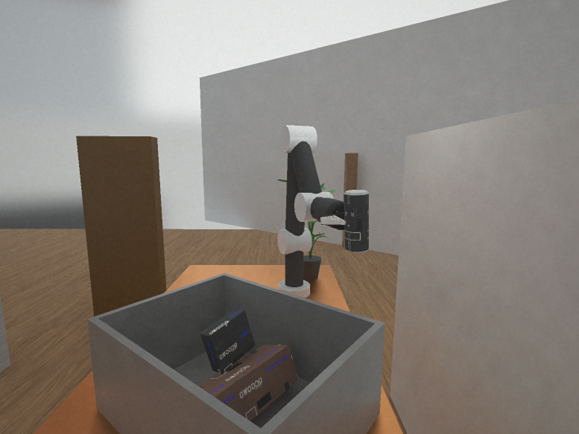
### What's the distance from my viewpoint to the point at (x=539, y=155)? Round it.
63cm

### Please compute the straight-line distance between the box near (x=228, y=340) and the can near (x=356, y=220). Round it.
35cm

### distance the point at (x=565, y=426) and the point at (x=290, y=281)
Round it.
70cm

